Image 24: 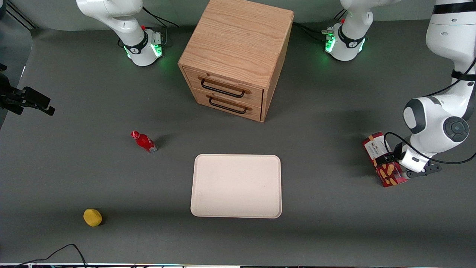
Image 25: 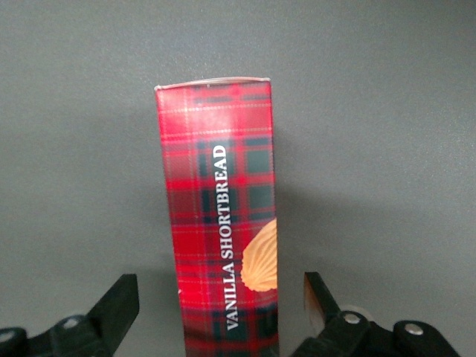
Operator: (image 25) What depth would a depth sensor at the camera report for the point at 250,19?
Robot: 19.1 cm
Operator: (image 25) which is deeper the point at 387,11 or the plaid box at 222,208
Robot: the point at 387,11
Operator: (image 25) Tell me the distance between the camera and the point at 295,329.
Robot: 21.7 cm
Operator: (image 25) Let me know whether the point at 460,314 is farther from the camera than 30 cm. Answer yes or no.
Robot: no
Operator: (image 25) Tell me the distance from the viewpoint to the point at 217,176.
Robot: 10.5 cm
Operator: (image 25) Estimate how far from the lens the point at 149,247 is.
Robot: 20.9 cm
